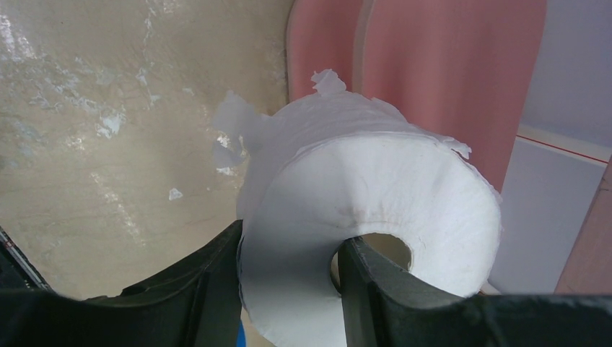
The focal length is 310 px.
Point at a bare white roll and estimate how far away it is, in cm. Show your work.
Pixel: (353, 175)
Endpoints: (243, 225), (484, 180)
Apparent span = sqrt((484 - 243)**2 + (225 - 180)**2) = 245 px
Real span ~ 9.4 cm
Depth = focal length * real span / apparent span = 310 * 9.4 / 245 = 11.9 cm
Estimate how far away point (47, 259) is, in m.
0.375
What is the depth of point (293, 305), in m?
0.131
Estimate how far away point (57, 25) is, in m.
0.295
